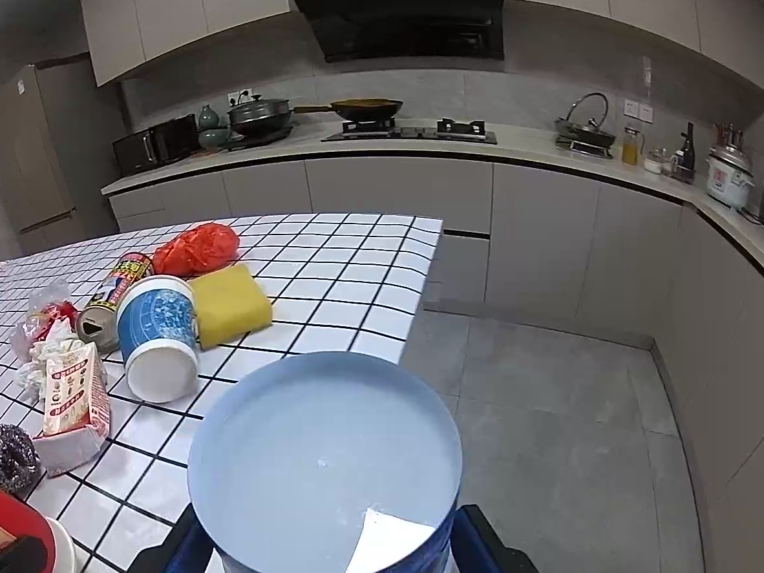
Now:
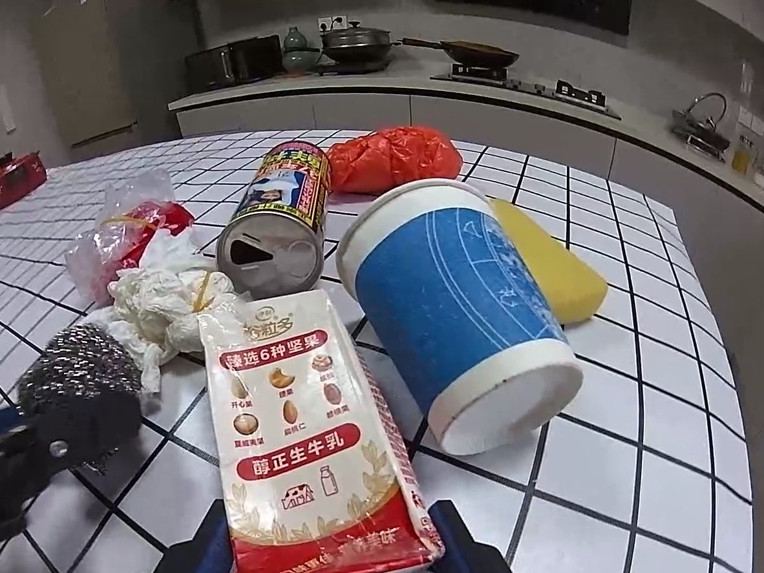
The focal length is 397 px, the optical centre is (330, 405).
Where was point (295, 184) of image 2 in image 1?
[113, 286]
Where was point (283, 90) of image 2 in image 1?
[194, 169]
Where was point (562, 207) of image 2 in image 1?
[312, 251]
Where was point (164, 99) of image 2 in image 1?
[98, 184]
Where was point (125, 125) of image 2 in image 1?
[65, 211]
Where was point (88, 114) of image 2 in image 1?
[32, 202]
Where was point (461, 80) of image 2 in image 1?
[350, 137]
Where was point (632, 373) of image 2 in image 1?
[283, 349]
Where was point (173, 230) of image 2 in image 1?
[62, 319]
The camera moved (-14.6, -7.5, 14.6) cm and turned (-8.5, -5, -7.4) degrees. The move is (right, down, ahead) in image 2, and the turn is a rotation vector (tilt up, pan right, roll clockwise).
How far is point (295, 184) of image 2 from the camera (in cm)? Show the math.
Match in image 1: (113, 286)
Lens distortion: too large to triangulate
Depth ~ 18.4 cm
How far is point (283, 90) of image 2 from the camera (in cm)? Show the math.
Match in image 1: (194, 169)
Lens distortion: too large to triangulate
Depth ~ 131.6 cm
